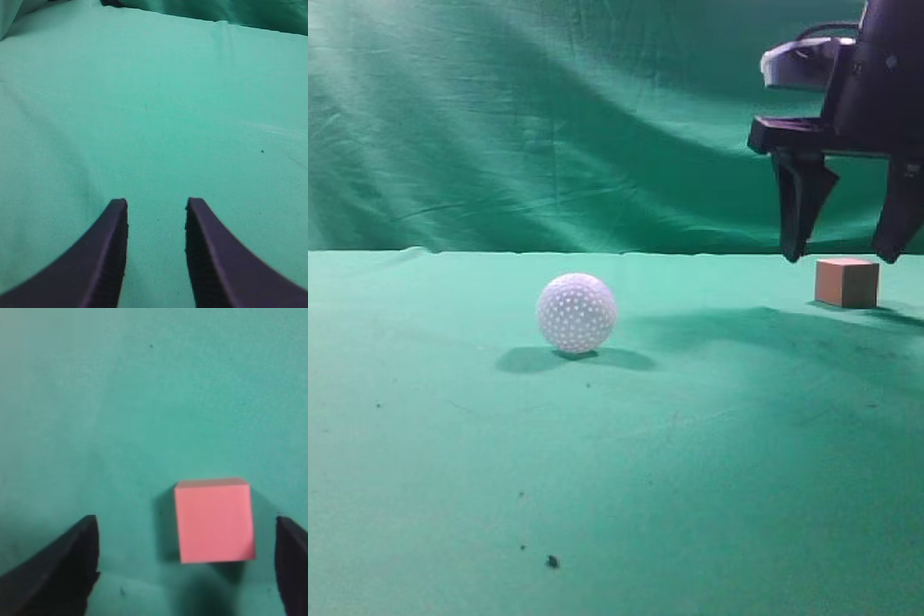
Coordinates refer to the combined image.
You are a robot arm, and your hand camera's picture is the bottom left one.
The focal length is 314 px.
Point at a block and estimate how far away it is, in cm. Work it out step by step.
Pixel: (214, 520)
Edge pixels: (177, 522), (253, 518)
Size in the image = √((253 − 177)² + (522 − 518)²) = 76 px
Real size ≈ 3.4 cm
Distance = focal length × real size / size in the image = 314 × 3.4 / 76 = 14.0 cm
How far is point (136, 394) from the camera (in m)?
0.17
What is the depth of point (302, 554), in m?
0.09
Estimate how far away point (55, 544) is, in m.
0.09
